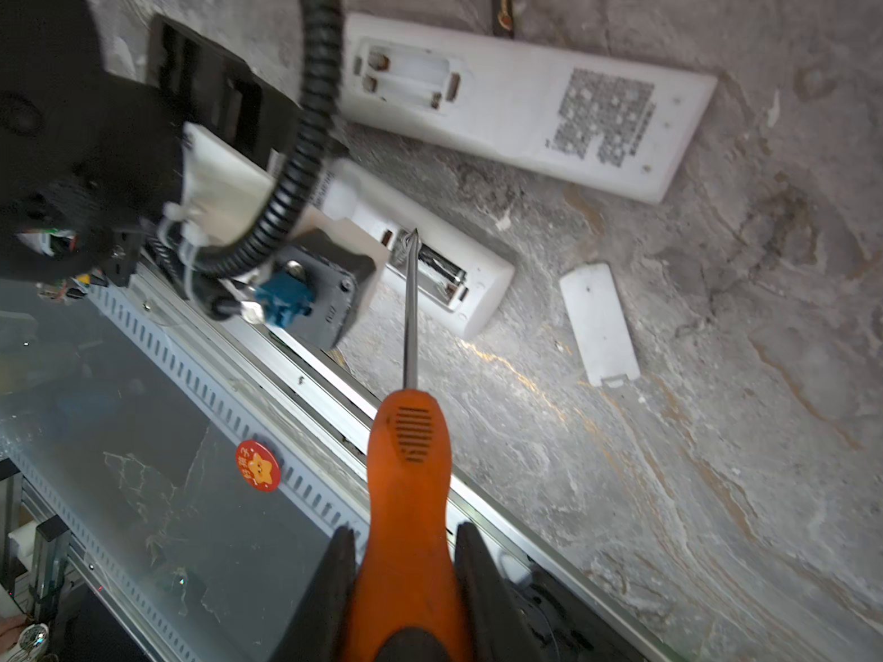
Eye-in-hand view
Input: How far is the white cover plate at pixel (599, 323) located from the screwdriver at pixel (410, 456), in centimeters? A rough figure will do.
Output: 16
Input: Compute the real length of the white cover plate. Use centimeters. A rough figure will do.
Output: 6
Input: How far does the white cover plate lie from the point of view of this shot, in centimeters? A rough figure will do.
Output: 20
